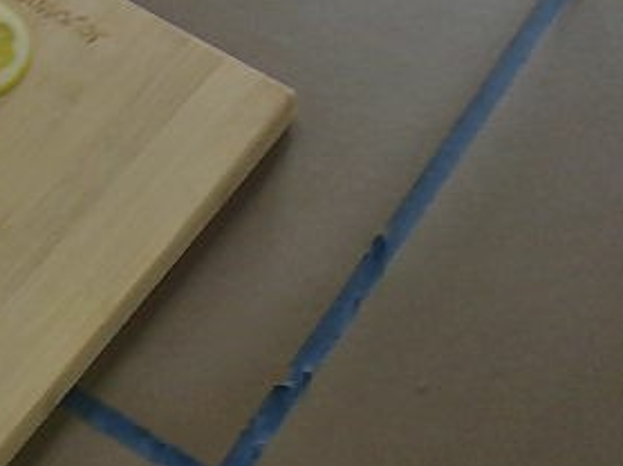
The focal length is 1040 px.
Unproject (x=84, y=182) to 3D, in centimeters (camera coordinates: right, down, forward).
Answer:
(-9.1, -2.0, 41.1)

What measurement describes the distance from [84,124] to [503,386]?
0.197m

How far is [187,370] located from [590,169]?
19.9 cm

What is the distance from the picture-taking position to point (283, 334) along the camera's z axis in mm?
405

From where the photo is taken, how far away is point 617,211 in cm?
45.6

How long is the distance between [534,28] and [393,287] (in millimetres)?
161

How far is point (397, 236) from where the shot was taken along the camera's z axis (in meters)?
0.436

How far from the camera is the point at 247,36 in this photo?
48.3 centimetres

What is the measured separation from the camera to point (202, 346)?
1.307ft

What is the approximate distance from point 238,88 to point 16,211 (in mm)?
109

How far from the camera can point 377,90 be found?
18.72 inches

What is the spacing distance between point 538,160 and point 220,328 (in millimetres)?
161

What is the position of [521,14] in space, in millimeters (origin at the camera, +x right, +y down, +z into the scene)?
(98, -103, 510)

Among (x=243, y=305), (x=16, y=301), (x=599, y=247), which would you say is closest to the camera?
(x=16, y=301)

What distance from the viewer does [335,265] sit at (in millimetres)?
425

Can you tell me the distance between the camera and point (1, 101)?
426 mm

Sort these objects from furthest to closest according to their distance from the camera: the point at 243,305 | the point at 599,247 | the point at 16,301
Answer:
1. the point at 599,247
2. the point at 243,305
3. the point at 16,301

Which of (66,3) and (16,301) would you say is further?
(66,3)

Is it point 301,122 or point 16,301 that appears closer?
point 16,301

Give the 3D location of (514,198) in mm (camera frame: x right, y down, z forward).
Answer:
(85, -14, 454)

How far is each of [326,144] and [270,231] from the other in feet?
0.171

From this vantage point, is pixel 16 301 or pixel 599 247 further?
pixel 599 247

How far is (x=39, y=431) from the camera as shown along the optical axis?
1.221 ft
